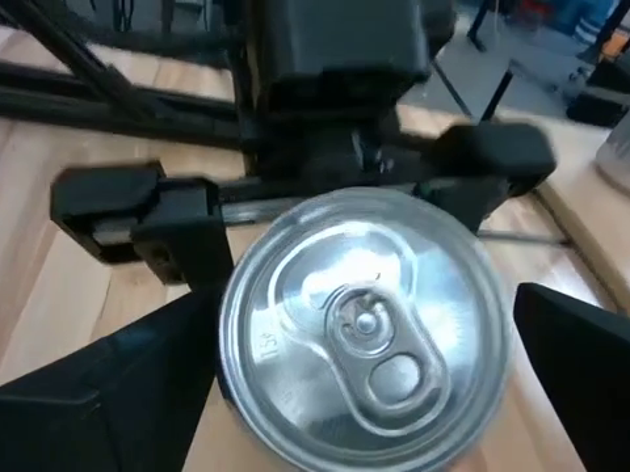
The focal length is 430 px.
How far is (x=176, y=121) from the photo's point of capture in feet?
1.46

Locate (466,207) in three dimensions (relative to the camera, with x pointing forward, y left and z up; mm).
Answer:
(153, -55, 10)

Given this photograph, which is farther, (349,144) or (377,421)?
(349,144)

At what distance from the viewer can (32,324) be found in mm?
284

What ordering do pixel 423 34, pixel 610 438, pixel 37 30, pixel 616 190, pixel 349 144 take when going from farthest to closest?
pixel 37 30
pixel 616 190
pixel 349 144
pixel 423 34
pixel 610 438

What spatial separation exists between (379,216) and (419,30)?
5.9cm

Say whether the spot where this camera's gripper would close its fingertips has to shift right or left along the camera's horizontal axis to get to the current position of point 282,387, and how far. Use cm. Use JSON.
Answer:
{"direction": "left", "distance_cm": 2.3}

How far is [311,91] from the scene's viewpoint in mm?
119

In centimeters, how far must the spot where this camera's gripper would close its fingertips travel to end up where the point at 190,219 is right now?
6.6

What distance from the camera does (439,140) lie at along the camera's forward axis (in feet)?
0.57

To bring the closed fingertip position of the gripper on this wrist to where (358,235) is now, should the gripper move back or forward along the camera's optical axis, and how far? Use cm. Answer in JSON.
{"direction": "back", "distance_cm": 2.3}

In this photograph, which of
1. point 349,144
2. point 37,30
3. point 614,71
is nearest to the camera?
point 349,144

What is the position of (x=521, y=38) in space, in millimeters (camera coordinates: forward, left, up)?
(4270, -2159, 2063)

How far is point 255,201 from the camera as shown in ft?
0.52

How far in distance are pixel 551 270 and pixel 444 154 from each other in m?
0.36

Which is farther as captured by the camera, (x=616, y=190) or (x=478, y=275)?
(x=616, y=190)

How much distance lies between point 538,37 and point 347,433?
5467mm

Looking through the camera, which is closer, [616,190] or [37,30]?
[616,190]

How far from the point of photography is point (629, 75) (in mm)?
2669

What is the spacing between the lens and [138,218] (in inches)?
5.44

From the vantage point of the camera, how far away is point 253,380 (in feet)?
0.26

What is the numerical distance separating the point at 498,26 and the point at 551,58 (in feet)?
2.23

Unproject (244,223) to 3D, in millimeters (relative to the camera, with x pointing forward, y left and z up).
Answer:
(165, 27, 5)

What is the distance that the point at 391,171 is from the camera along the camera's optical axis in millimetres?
164

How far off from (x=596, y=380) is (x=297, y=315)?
0.186 ft

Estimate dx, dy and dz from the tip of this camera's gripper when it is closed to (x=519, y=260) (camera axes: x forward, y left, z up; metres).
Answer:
(0.341, -0.205, -0.009)

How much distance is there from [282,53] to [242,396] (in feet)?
0.27
